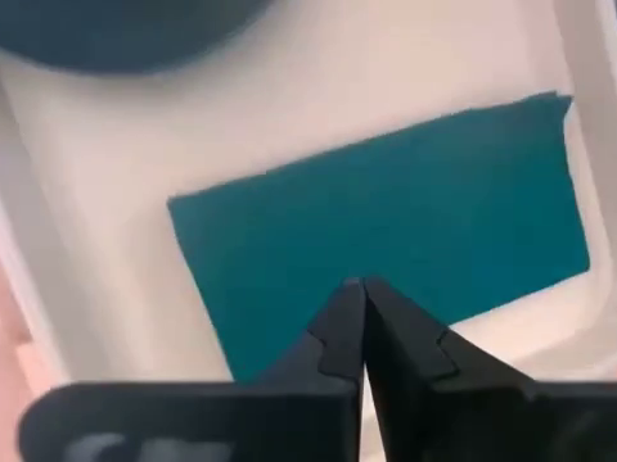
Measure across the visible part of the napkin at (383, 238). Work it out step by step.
Actual size ≈ 22.5 cm
Edge pixels: (200, 294), (572, 182)
Size in the image = √((572 - 200)² + (294 - 182)²) = 388 px
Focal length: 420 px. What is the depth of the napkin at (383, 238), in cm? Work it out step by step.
Depth = focal length · actual size / size in the image = 420 · 22.5 / 388 = 24.4 cm
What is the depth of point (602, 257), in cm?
25.8
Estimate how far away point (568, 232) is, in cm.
25.0
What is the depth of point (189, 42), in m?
0.201
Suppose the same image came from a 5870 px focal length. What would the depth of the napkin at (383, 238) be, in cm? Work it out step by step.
Depth = focal length · actual size / size in the image = 5870 · 22.5 / 388 = 340.4 cm
